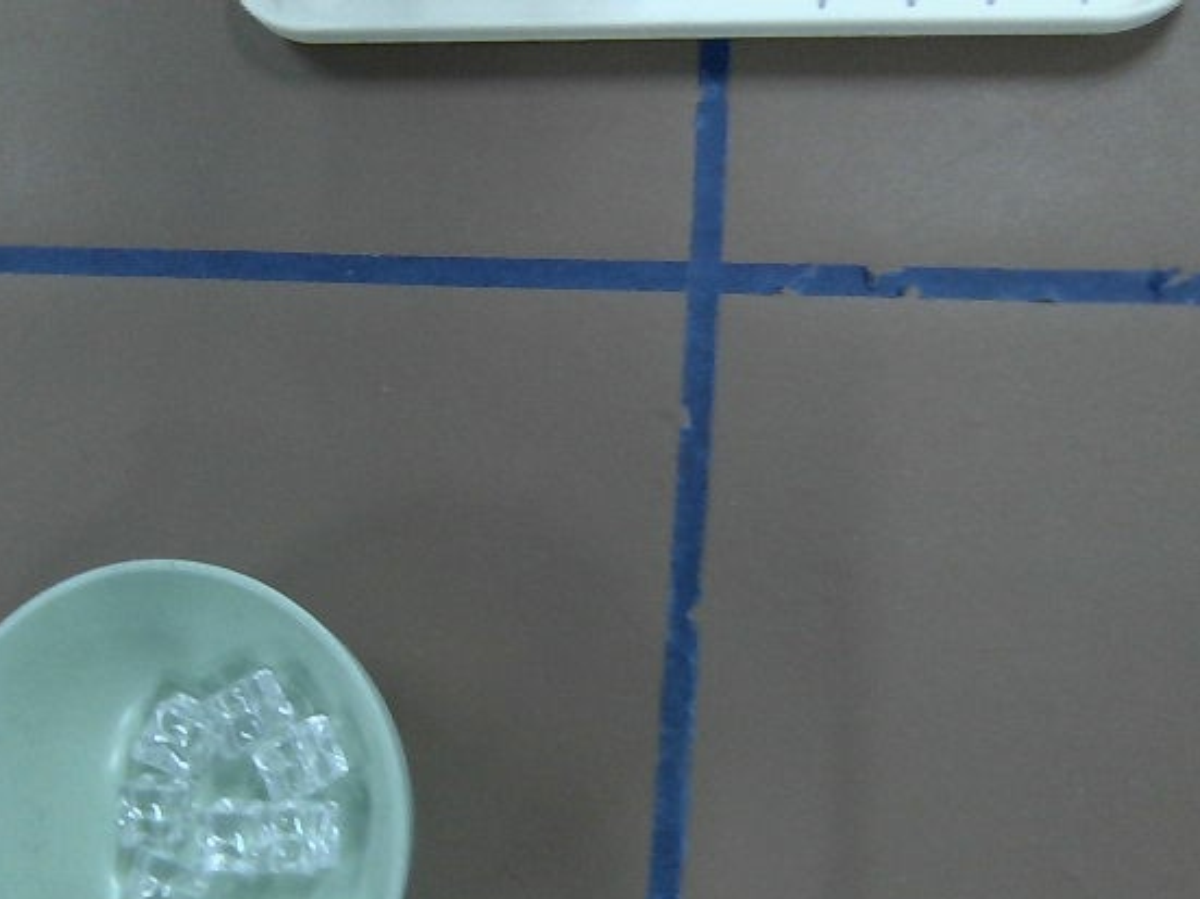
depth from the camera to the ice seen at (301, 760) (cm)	30
